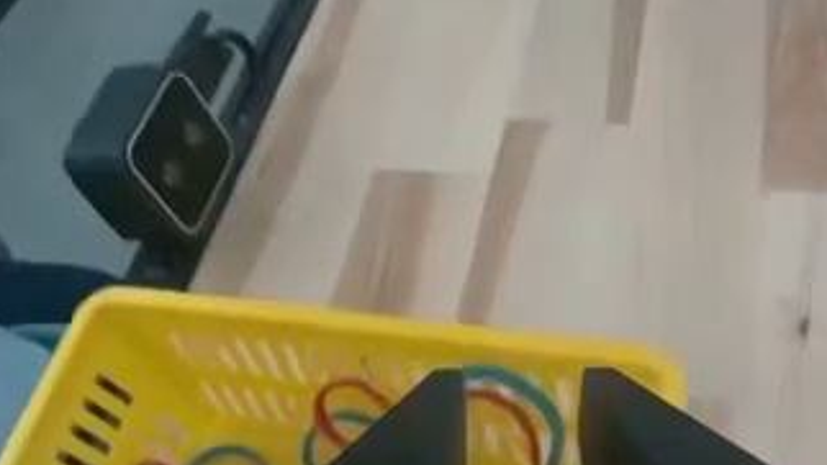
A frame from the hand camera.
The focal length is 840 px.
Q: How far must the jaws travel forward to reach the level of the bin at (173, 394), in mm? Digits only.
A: 110
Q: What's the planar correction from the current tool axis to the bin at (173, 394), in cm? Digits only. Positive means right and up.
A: (-8.7, -6.3)
